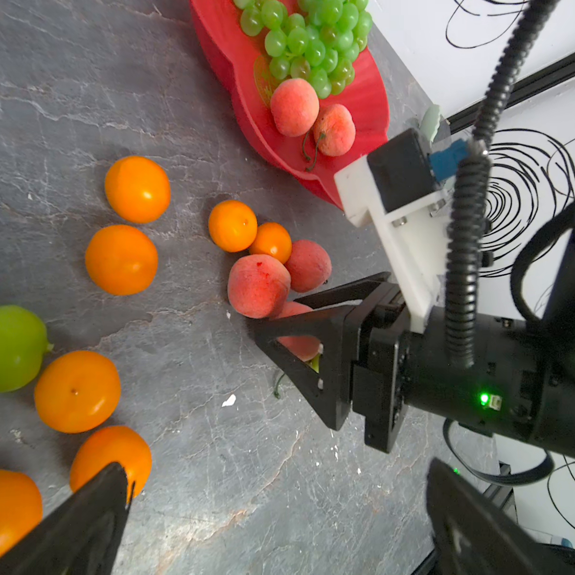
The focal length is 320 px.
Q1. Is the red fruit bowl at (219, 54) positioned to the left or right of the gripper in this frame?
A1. left

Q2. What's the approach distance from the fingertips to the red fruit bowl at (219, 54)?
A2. around 17.2 cm

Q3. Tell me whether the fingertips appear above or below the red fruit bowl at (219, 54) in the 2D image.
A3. below

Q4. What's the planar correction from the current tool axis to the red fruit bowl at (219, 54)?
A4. left 3.5 cm, then up 12.0 cm

